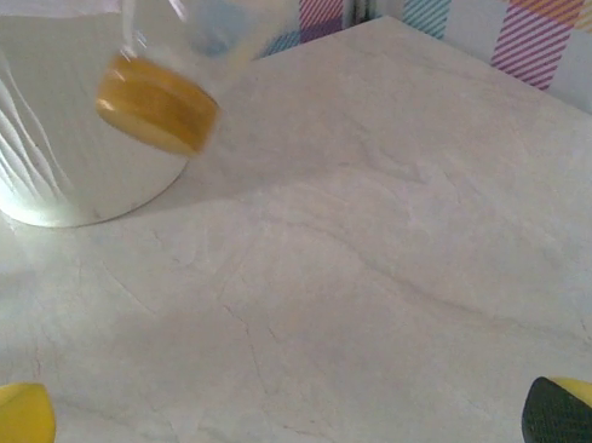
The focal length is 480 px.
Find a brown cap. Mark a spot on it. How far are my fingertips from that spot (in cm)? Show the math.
Where the fingertips would meet: at (288, 406), depth ~ 9.3 cm
Brown cap: at (145, 98), depth ~ 15.5 cm
Ahead = object depth - fingertip depth = 15.5 - 9.3 = 6.2 cm
Right of the fingertips ~ -4.6 cm
Down from the fingertips ~ -7.7 cm
Straight-line distance = sqrt(ahead**2 + right**2 + down**2) = sqrt(6.2**2 + (-4.6)**2 + (-7.7)**2) = 10.9 cm
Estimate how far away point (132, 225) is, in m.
0.456
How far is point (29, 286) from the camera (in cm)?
41.1
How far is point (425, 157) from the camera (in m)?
0.504
